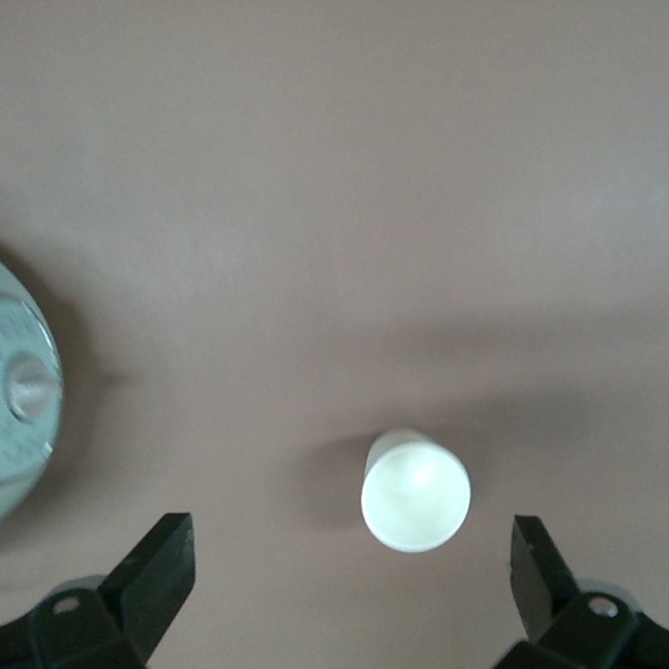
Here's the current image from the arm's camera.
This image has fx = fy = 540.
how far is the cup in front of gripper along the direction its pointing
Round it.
About 8in
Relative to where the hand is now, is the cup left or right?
Right
